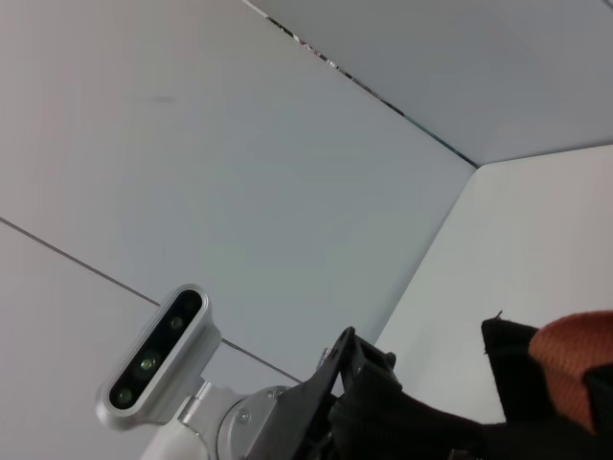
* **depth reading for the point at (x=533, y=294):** 22.3 inches.
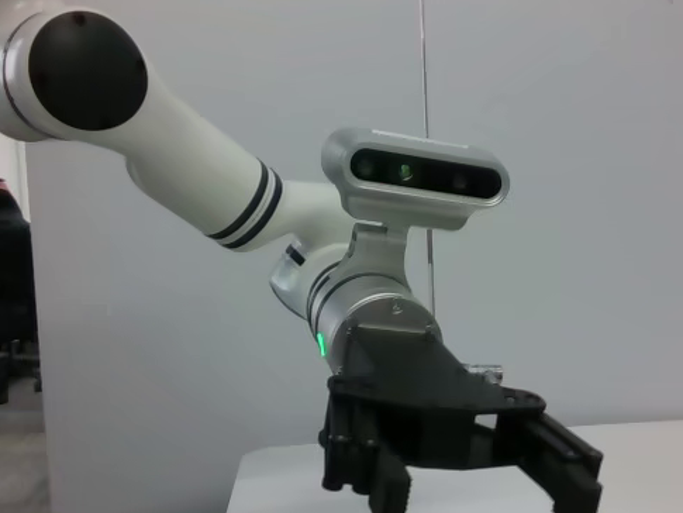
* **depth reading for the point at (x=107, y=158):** 32.2 inches.
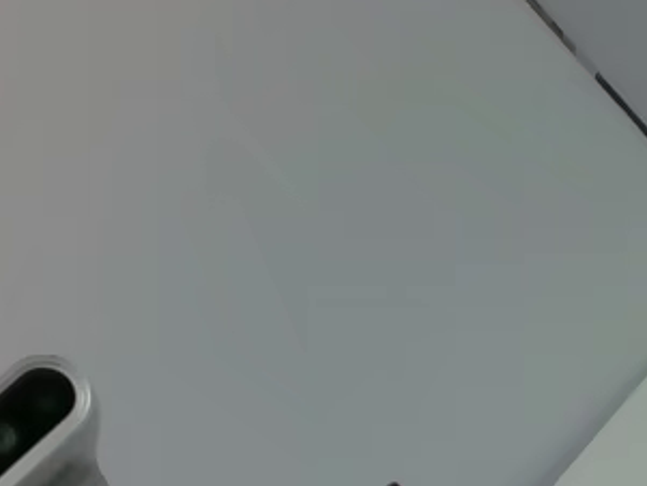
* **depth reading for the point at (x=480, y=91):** 31.1 inches.
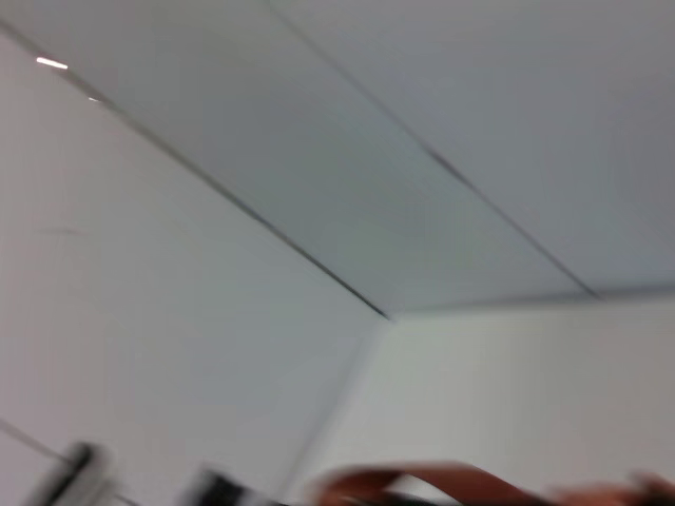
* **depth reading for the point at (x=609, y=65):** 15.0 inches.
